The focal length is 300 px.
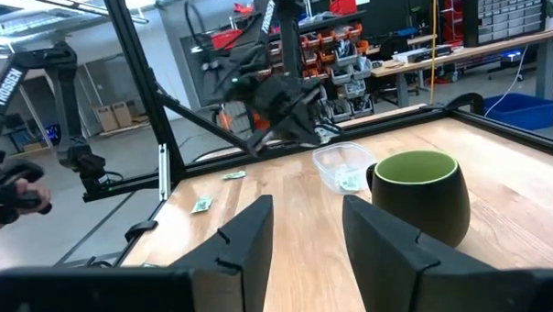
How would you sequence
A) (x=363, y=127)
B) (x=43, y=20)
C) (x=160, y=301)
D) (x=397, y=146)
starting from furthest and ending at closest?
(x=43, y=20) > (x=363, y=127) > (x=397, y=146) > (x=160, y=301)

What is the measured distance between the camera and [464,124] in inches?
26.40

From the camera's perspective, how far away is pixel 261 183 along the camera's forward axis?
2.084 ft

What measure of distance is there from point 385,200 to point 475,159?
1.016 feet

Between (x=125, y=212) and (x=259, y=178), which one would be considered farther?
(x=125, y=212)

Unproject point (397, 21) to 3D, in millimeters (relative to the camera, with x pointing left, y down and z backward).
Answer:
(-1552, -1717, -3740)

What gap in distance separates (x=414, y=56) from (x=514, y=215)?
2471 mm

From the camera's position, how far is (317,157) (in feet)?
2.182

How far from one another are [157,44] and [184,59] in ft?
1.624

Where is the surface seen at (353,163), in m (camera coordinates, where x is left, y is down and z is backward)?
(-0.161, 0.016, -0.614)

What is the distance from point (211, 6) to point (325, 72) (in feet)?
10.945

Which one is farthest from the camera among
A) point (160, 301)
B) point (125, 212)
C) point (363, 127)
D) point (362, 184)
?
point (125, 212)

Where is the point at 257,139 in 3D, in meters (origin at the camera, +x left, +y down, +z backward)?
(0.033, -0.028, -0.519)

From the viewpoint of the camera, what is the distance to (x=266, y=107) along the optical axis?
0.509 meters

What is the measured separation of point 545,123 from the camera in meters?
2.318

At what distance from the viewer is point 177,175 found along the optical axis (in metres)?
0.773

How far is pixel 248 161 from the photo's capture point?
0.775 meters

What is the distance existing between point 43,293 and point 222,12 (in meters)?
5.432

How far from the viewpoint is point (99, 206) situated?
3.266m

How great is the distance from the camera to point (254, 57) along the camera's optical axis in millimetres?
541

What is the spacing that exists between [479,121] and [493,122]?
33 millimetres

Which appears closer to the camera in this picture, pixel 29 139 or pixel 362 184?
pixel 362 184

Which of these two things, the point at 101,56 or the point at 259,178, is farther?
the point at 101,56
